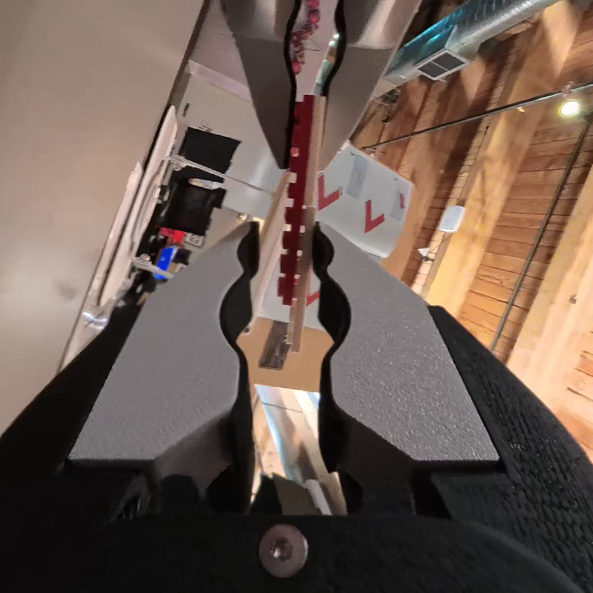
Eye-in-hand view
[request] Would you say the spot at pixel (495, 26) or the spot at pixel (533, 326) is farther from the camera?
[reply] The spot at pixel (495, 26) is further away.
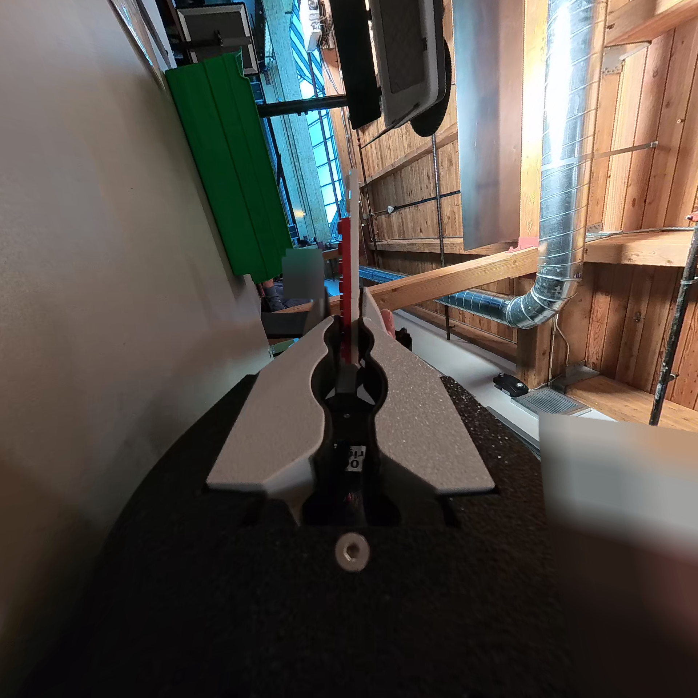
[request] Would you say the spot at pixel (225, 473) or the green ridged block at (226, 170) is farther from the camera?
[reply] The green ridged block at (226, 170) is further away.
